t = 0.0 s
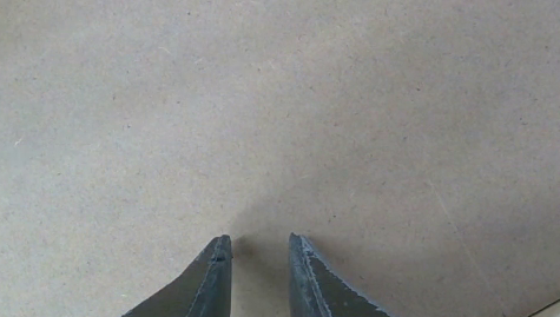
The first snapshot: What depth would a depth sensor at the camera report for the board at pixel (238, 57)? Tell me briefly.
That's 6.1 in.

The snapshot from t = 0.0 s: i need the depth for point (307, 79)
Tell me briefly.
It's about 6.0 in away.

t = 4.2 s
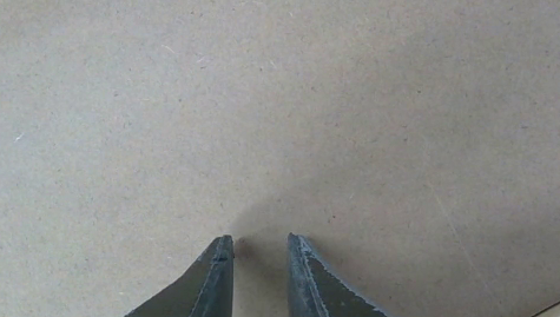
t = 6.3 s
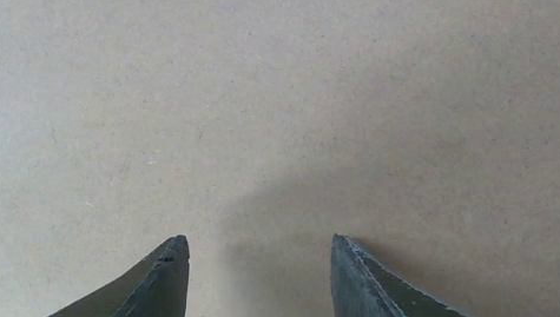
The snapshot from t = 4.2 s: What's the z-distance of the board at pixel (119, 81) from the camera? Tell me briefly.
Looks like 6.3 in.

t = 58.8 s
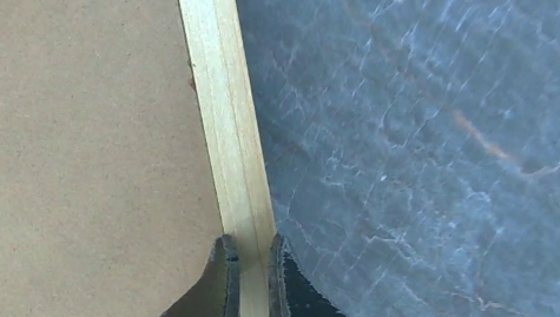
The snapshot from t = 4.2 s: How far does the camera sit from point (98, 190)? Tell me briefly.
Somewhere near 6.3 in.

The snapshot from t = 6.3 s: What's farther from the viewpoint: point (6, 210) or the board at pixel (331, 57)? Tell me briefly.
Point (6, 210) is the farther one.

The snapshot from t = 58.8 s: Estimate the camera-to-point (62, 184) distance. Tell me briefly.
9.6 in.

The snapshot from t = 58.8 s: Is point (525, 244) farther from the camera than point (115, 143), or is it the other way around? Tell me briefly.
Point (525, 244) is deeper.

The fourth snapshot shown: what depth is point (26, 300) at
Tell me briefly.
The depth is 9.7 in.

